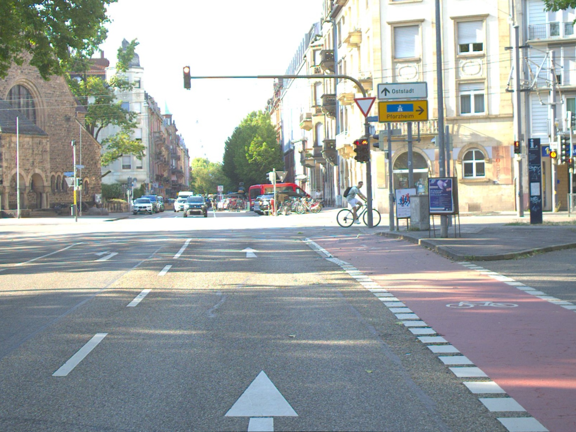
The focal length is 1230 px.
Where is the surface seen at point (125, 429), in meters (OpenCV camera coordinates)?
(-1.03, 1.34, 7.80)

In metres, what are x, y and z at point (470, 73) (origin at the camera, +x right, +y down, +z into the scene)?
(10.83, -8.38, 73.20)

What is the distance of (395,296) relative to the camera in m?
16.6

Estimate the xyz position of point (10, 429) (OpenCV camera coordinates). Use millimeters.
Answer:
(-1744, 1334, 7757)

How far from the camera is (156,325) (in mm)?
13543

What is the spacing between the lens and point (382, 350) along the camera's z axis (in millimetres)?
11337

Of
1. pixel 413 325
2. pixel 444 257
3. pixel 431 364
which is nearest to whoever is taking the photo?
pixel 431 364

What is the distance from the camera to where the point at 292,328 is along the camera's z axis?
42.9 feet

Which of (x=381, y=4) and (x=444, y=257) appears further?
(x=381, y=4)

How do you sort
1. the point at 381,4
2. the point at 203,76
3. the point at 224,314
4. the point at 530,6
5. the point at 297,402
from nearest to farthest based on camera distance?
the point at 297,402 → the point at 224,314 → the point at 203,76 → the point at 530,6 → the point at 381,4

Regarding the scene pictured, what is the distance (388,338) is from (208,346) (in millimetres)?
1824

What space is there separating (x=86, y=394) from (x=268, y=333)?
391cm

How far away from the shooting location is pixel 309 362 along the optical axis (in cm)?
1070

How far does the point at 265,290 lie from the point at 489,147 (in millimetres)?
56633

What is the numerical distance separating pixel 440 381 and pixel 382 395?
2.50ft

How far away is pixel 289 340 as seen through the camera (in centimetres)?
1225

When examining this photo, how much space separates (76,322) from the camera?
45.9 ft

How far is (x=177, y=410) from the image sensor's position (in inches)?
331

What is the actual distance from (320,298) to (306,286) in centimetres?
210

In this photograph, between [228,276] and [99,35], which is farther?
[99,35]

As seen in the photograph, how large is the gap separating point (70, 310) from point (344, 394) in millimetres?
6974

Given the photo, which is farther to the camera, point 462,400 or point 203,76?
point 203,76

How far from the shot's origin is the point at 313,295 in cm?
1708
